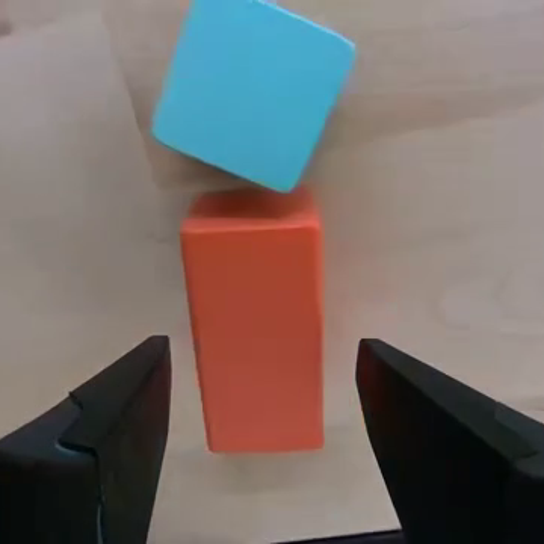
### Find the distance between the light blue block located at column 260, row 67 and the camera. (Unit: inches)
Approximately 3.4 in

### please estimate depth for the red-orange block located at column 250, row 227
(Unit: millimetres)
Approximately 99 mm

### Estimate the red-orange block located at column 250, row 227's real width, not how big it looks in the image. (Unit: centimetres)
Approximately 2.9 cm

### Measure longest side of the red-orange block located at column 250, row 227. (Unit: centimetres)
Approximately 6.5 cm

